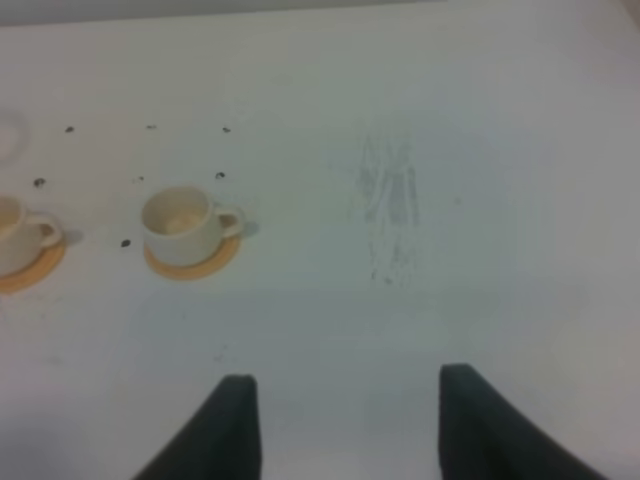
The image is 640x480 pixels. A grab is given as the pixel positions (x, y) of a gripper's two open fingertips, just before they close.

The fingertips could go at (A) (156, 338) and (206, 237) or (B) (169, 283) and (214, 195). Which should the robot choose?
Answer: B

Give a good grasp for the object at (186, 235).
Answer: [[141, 275], [223, 199]]

